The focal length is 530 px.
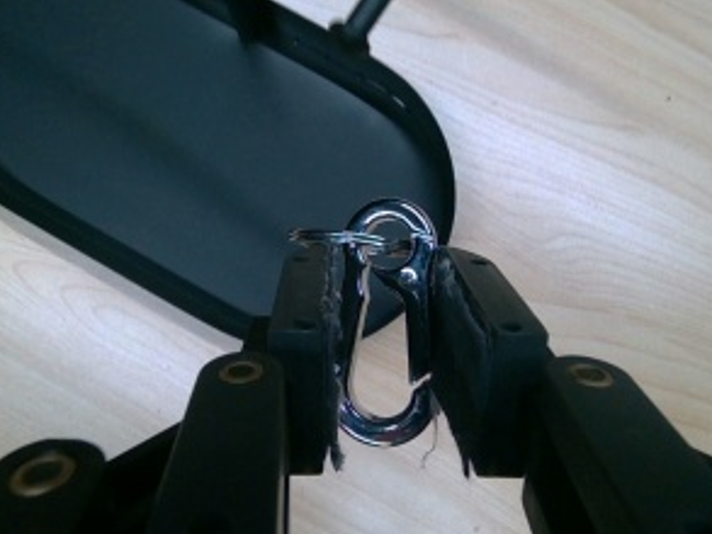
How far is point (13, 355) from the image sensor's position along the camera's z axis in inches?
11.09

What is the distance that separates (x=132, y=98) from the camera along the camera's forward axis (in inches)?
11.27

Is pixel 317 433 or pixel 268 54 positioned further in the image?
pixel 268 54

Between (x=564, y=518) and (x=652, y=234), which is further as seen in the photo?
(x=652, y=234)

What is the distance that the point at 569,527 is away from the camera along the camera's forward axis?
0.215 ft

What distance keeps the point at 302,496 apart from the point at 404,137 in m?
0.202

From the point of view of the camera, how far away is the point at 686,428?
28.5 centimetres

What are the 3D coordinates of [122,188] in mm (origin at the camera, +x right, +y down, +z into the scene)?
(-128, -43, 285)

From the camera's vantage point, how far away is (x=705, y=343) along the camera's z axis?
28.7 cm

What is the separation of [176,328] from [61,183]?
10.2 centimetres

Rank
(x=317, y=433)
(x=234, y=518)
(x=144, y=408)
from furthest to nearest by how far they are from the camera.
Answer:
1. (x=144, y=408)
2. (x=317, y=433)
3. (x=234, y=518)

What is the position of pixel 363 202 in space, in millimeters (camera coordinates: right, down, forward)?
(4, -35, 285)

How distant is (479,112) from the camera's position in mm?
289

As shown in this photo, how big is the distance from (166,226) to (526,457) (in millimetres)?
247

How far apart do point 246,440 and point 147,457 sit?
0.017 metres

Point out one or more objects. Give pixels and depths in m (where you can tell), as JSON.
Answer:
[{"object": "small silver snap hook", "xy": [385, 345], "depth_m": 0.284}, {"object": "thin split ring", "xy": [334, 236]}]

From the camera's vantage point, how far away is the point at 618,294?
287 millimetres

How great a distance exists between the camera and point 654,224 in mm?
288
